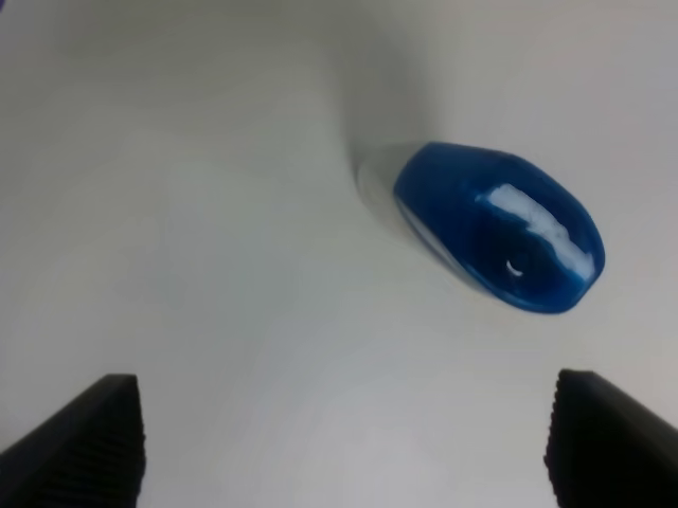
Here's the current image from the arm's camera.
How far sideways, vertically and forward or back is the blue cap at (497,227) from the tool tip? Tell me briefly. Roughly 1.5 inches right, 0.7 inches up and 2.2 inches forward.
